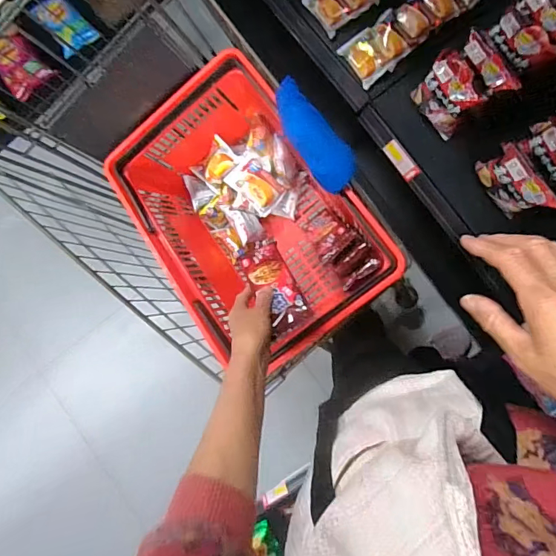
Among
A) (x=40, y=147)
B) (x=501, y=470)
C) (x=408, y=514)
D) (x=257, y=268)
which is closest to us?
(x=408, y=514)

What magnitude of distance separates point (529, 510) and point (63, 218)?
2.408 feet

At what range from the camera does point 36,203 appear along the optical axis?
0.703 metres

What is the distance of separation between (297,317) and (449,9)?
0.688 m

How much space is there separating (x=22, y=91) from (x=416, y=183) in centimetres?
120.0

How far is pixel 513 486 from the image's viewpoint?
0.922ft

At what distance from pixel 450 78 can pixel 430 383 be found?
0.555 m

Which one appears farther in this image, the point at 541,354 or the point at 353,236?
the point at 353,236

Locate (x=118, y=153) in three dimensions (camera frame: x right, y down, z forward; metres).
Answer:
(-0.276, -0.217, 0.719)

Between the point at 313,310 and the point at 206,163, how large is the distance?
0.371 metres

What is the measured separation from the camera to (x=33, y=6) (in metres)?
1.147

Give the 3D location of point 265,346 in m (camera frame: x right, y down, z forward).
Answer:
(-0.015, 0.085, 0.544)

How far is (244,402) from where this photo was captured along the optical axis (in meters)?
0.477

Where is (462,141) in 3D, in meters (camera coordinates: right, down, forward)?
(0.378, -0.282, 0.838)

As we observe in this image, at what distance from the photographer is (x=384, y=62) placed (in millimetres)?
836

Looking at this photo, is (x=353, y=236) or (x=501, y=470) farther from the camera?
(x=353, y=236)

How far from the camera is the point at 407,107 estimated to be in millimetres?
857

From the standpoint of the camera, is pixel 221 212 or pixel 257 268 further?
pixel 221 212

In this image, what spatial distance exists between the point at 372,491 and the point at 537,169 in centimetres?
73.0

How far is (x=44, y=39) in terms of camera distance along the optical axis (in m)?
1.230

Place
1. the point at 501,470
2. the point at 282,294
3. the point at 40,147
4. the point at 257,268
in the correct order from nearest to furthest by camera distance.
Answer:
the point at 501,470
the point at 282,294
the point at 257,268
the point at 40,147

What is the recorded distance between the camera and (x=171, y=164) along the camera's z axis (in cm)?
81.8

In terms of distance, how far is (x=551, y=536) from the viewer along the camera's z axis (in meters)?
0.254
